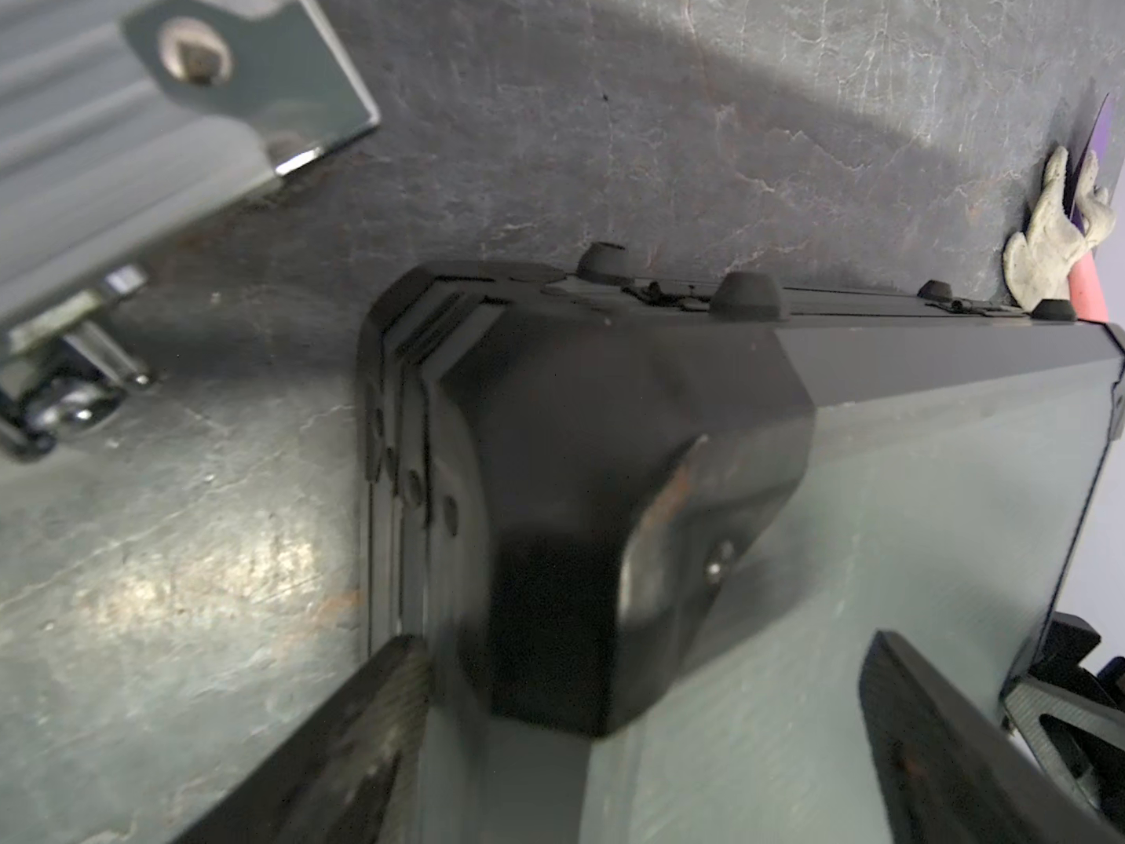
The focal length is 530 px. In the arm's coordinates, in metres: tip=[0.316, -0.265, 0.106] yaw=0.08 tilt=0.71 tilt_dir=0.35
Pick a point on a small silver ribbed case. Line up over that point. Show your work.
Small silver ribbed case: at (38, 146)
Spot straight below the gripper: (451, 476)
Offset right in the image ≈ -0.059 m
Offset up in the image ≈ 0.080 m
Image right, in the arm's axes = (cos(yaw), sin(yaw)) = (cos(0.08), sin(0.08)) = (0.997, 0.080)
Image up, in the arm's axes = (-sin(yaw), cos(yaw)) = (-0.080, 0.997)
Move = offset right × image right + offset up × image up = -0.059 × (0.997, 0.080) + 0.080 × (-0.080, 0.997) = (-0.065, 0.075) m
Target = tip + move = (0.316, -0.265) + (-0.065, 0.075) = (0.251, -0.190) m
Length of the move = √((-0.065)² + 0.075²) = 0.099 m
Lined up already (within 0.02 m)? 0.099 ≥ 0.02, so no
